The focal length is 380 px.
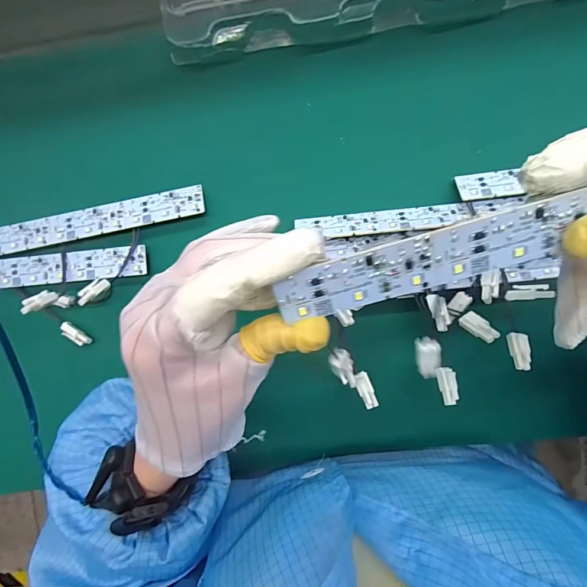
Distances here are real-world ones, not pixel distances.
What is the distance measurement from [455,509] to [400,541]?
0.038 meters

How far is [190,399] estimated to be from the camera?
0.164 metres

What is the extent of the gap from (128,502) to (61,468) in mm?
67

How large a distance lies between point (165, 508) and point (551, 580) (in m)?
0.192

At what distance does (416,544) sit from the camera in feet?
0.599

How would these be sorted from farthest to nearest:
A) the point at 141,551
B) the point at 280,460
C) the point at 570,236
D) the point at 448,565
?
the point at 280,460 → the point at 141,551 → the point at 448,565 → the point at 570,236

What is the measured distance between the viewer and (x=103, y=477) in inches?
8.66

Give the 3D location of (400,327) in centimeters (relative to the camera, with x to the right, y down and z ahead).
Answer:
(9.2, 3.1, 33.2)

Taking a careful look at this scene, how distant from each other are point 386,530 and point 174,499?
0.119 meters

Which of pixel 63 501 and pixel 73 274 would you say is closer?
pixel 63 501

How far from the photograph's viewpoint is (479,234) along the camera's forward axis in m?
0.150

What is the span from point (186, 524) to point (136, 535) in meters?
0.029

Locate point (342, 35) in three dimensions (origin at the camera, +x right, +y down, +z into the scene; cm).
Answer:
(3.6, -19.0, 30.0)

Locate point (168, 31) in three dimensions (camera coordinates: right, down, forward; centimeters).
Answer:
(-9.2, -19.1, 29.2)

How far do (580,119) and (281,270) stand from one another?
0.838 meters

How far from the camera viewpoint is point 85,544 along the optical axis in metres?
0.211

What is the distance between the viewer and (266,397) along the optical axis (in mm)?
321

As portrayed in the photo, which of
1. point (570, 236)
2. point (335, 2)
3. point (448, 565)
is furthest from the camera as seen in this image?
point (335, 2)

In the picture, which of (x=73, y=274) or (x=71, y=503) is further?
(x=73, y=274)

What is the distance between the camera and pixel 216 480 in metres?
0.244

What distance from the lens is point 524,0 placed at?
11.56 inches

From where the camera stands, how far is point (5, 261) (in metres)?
0.317
